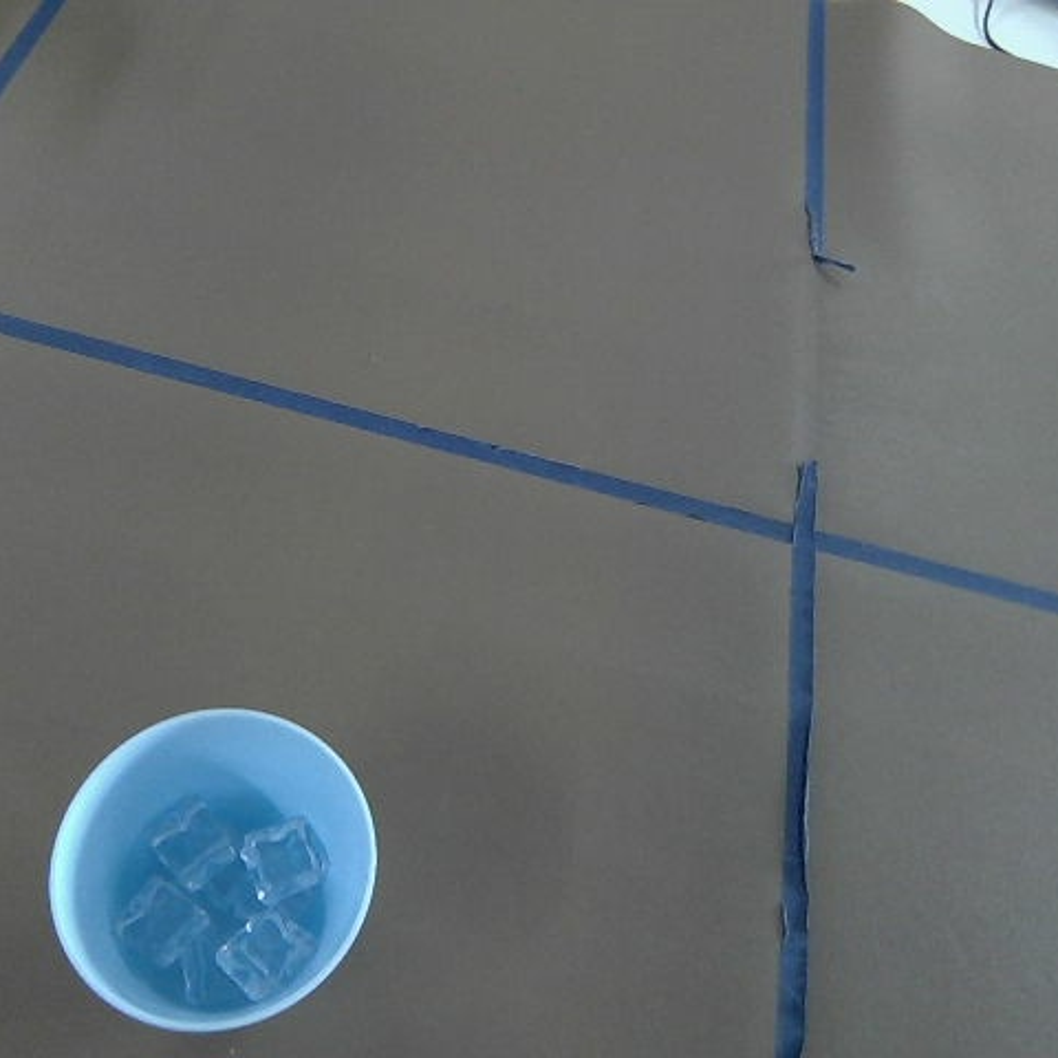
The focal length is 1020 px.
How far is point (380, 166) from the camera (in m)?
0.49
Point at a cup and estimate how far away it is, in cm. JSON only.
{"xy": [188, 754], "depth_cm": 27.8}
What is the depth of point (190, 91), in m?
0.50
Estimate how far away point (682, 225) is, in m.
0.51
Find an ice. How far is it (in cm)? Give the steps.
Position in the image: (287, 860)
Opposite edges: (268, 826), (299, 892)
Span in the image = √((299 − 268)² + (892 − 826)²) = 73 px
Actual span ≈ 2.1 cm
Distance from the camera = focal length × actual span / span in the image = 1020 × 2.1 / 73 = 29.3 cm
